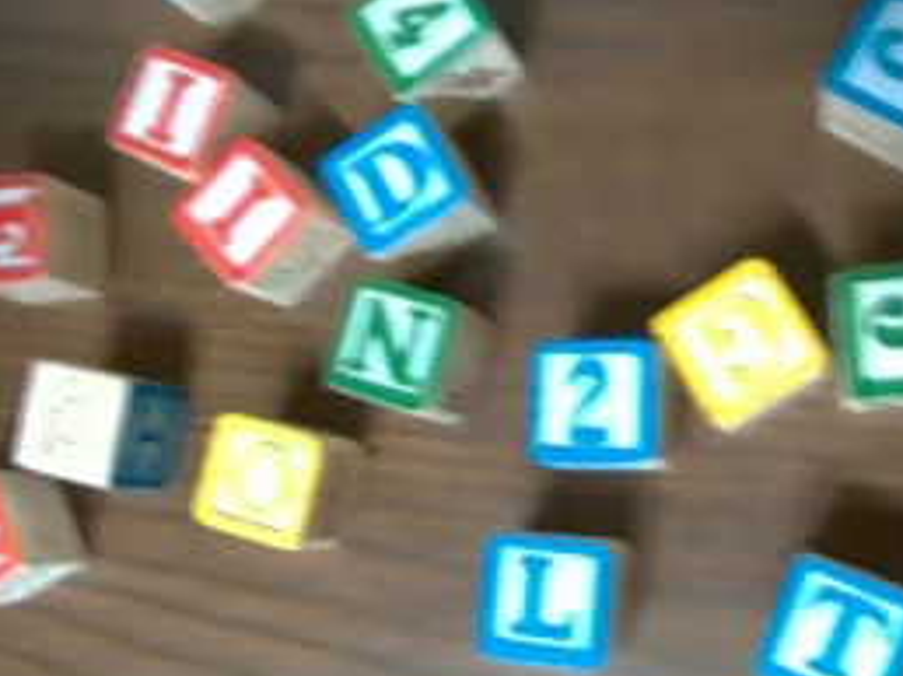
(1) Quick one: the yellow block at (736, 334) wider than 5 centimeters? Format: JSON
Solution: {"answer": false}
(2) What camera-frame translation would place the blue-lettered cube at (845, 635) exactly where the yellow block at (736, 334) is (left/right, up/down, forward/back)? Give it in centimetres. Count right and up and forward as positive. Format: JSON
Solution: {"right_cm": -2.3, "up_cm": 6.9, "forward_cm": 1.1}
